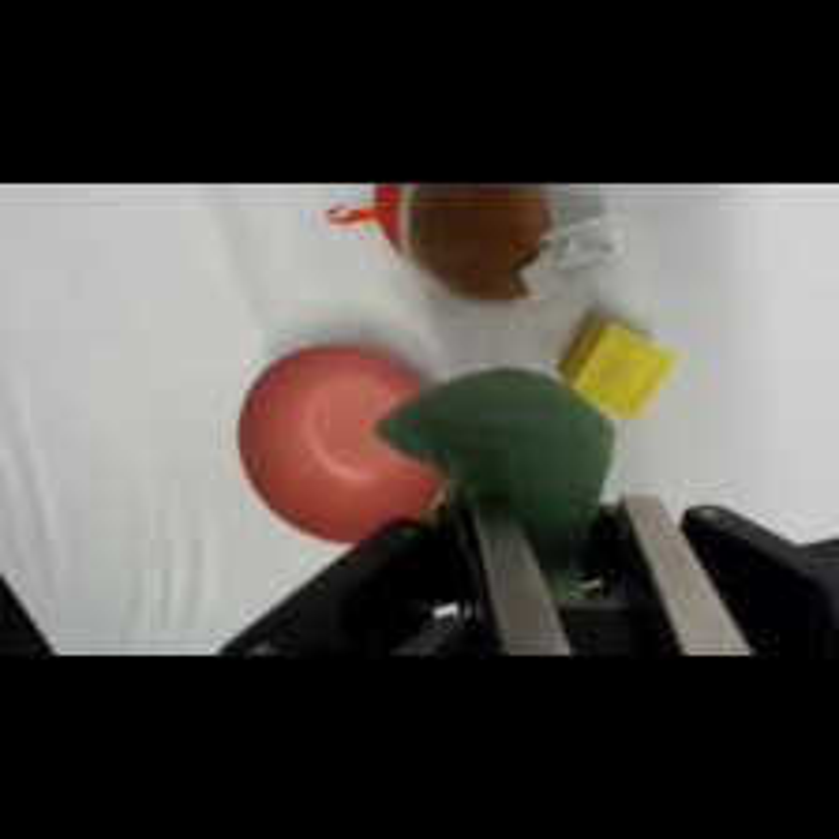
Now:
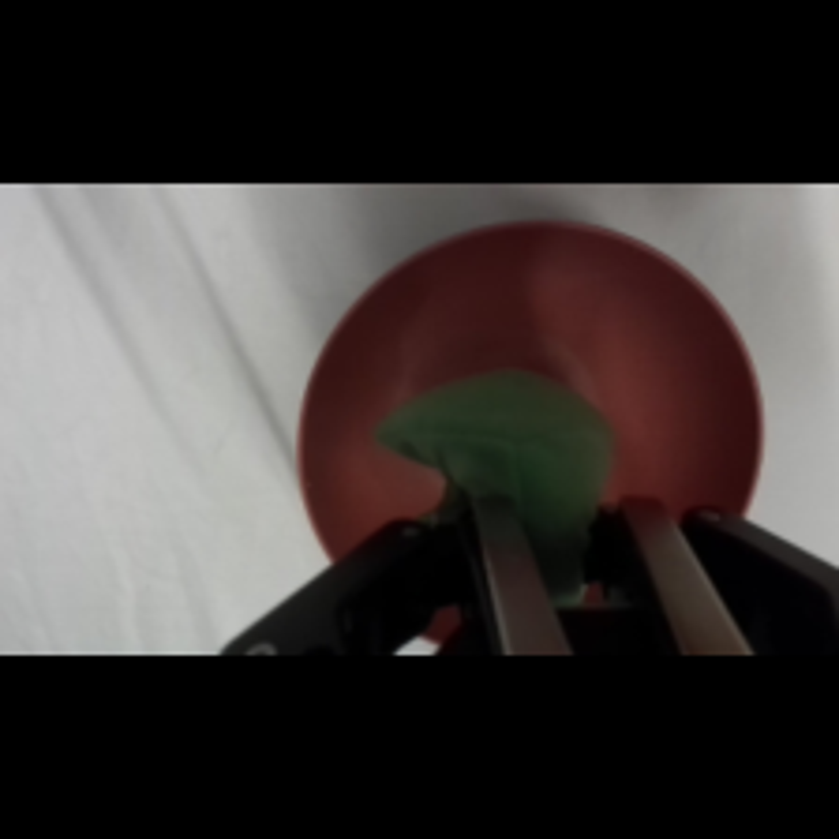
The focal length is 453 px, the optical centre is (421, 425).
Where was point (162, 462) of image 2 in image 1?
[175, 428]
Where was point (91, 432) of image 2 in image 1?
[137, 409]
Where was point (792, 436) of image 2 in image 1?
hidden
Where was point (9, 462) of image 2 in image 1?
[90, 421]
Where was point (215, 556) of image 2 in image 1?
[201, 483]
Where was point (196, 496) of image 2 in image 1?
[192, 449]
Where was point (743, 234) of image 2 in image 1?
[480, 339]
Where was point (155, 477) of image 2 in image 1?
[170, 436]
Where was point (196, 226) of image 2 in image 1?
[199, 307]
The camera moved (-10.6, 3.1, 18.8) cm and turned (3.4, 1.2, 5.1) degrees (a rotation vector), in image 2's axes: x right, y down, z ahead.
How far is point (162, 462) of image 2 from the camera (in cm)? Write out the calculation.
Same point in image 1: (175, 428)
Lens distortion: small
Without the rotation = (175, 428) rotated by (-3.4, -1.2, -5.1) degrees = (164, 478)
Shift in y = 478 − 462 = 16 px
Pixels from centre = 478 − 425 = 53 px
Depth = (focal length × move down − pixels from centre × move ahead) ÷ shift = (453 × 3.1 − 53 × 18.8) ÷ 16 = (1404.3 − 996.4) ÷ 16 = 407.9 ÷ 16 = 25.5 cm
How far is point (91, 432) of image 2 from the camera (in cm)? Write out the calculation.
Same point in image 1: (137, 409)
Lens distortion: small
Without the rotation = (137, 409) rotated by (-3.4, -1.2, -5.1) degrees = (124, 462)
Shift in x = 124 − 91 = 33 px
Pixels from centre = 124 − 421 = -297 px
Depth = (focal length × move right − pixels from centre × move ahead) ÷ shift = (453 × (-10.6) − (-297) × 18.8) ÷ 33 = (-4801.8 − (-5583.6)) ÷ 33 = 781.8 ÷ 33 = 23.7 cm
